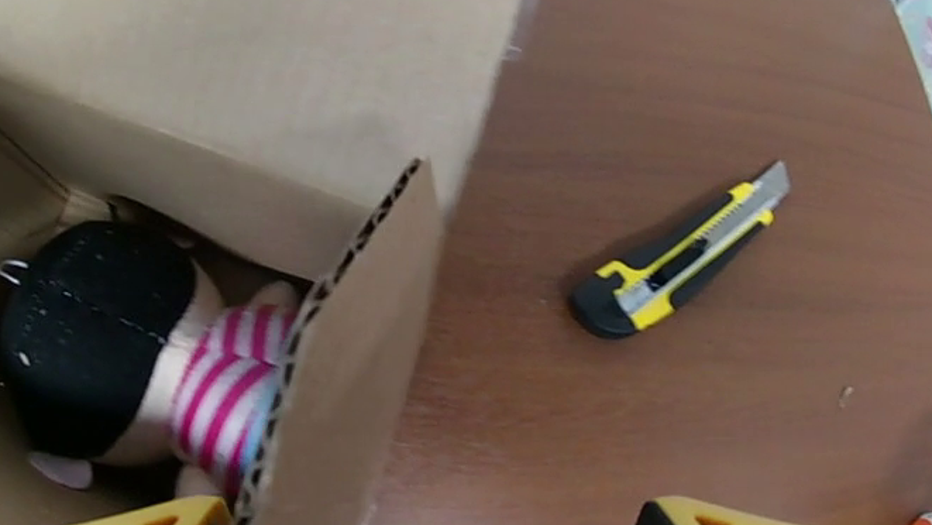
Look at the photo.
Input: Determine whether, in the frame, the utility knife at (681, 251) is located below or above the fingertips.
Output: In the frame, the utility knife at (681, 251) is above the fingertips.
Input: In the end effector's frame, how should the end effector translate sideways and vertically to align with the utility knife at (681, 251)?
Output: Move the gripper 13 centimetres right and 7 centimetres down.
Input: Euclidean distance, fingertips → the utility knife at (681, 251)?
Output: 25 centimetres, roughly.
